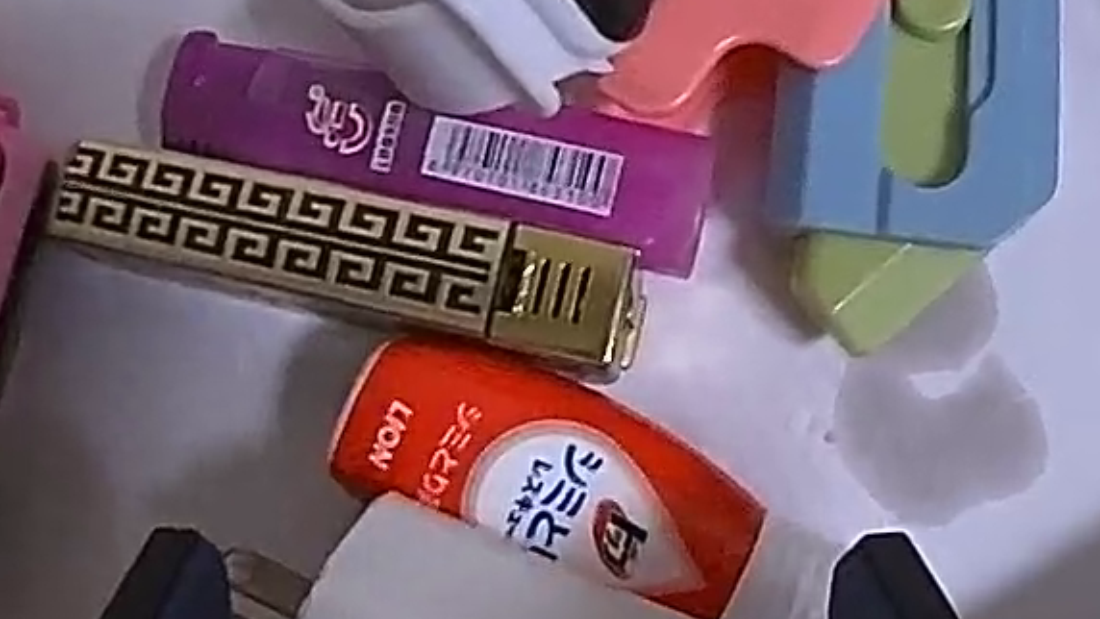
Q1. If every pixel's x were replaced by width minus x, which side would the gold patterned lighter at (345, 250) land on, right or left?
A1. right

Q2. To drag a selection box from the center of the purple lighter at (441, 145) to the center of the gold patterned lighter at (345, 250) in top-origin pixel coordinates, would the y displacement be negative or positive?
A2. positive

